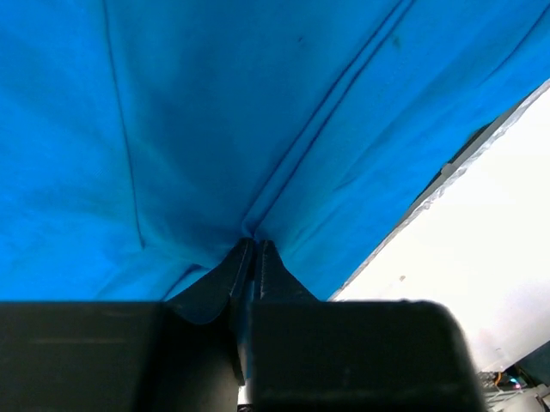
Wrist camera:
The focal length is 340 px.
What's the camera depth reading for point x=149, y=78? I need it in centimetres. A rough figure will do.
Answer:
11 cm.
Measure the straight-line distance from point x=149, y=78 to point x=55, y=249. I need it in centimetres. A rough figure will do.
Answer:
roughly 9 cm
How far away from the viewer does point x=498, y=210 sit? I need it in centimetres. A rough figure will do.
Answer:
It's roughly 24 cm from the lens.
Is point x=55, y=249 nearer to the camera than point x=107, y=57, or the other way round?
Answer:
Point x=107, y=57 sits closer.
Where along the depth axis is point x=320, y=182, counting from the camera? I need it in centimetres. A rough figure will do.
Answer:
15 cm.
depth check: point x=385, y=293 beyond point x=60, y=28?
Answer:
Yes.
